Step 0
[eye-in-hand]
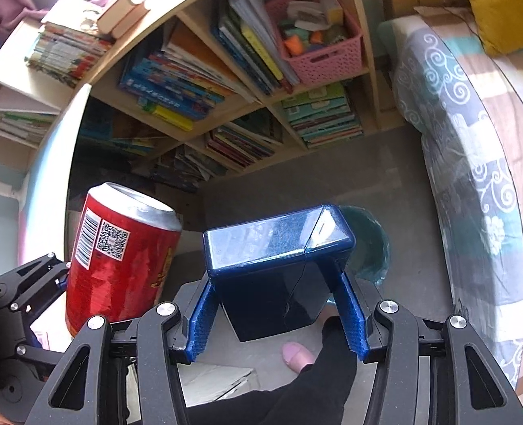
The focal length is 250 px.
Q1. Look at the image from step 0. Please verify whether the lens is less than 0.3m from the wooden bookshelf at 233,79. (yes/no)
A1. no

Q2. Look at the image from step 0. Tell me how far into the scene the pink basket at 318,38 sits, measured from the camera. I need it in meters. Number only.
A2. 0.475

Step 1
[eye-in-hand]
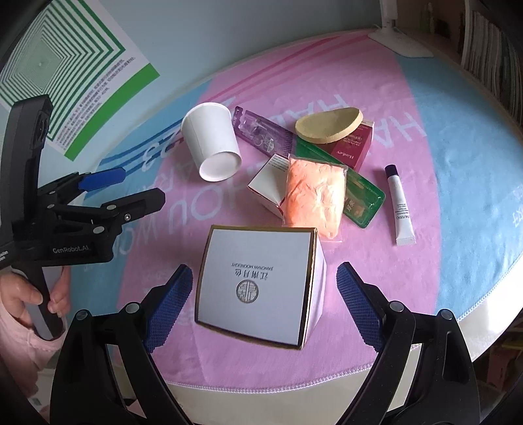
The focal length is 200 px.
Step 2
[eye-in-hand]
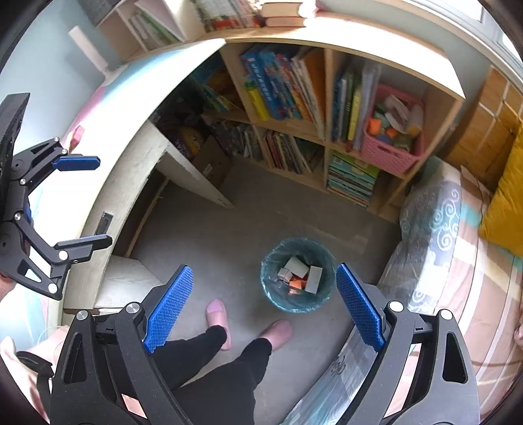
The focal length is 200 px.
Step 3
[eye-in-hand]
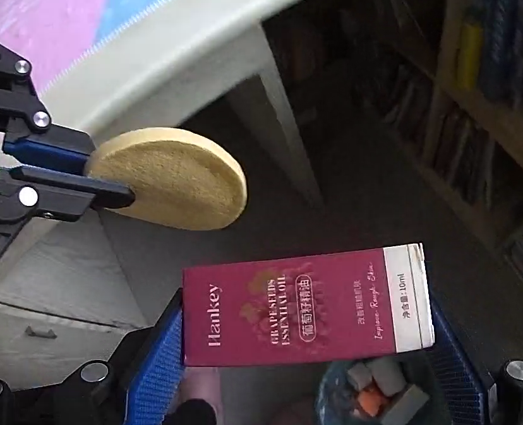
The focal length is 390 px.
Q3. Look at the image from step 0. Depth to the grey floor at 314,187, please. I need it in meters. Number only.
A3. 0.907

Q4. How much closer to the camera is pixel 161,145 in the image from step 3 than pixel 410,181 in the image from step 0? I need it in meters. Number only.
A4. 0.611

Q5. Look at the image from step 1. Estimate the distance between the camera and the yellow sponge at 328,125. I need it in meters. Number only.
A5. 0.181

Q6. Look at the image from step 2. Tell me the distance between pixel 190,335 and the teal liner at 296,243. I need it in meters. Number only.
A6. 0.758

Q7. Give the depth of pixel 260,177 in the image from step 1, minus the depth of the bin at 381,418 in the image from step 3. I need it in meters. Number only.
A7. -0.504

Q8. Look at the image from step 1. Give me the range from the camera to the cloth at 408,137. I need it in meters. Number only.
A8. 0.183

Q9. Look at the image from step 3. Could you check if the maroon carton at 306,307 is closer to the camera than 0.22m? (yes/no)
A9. yes

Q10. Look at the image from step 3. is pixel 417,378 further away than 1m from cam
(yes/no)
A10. no

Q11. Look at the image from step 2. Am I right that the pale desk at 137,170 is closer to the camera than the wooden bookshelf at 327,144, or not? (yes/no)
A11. yes

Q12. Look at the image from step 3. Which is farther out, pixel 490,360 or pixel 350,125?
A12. pixel 350,125

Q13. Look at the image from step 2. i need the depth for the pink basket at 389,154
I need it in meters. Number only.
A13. 0.460

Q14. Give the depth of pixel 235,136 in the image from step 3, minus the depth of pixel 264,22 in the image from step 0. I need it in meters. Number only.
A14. 0.726

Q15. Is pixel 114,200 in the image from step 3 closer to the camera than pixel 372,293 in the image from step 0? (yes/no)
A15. no

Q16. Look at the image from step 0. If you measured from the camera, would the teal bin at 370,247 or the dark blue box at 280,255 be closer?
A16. dark blue box

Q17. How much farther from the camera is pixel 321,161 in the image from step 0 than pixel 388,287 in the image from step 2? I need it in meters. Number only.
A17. 0.379

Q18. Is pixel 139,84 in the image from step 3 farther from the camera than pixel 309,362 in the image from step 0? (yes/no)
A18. no

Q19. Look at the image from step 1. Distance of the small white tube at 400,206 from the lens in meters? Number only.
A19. 0.155

